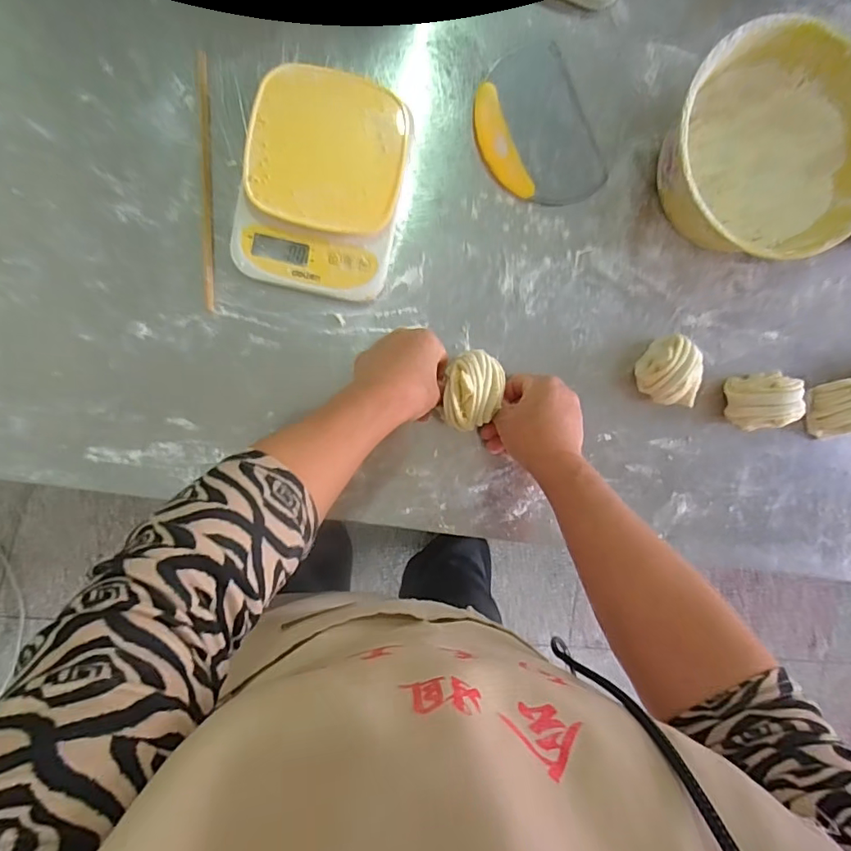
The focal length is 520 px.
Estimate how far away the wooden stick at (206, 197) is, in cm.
49.6
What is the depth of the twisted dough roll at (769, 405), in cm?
55.7
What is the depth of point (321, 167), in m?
0.479
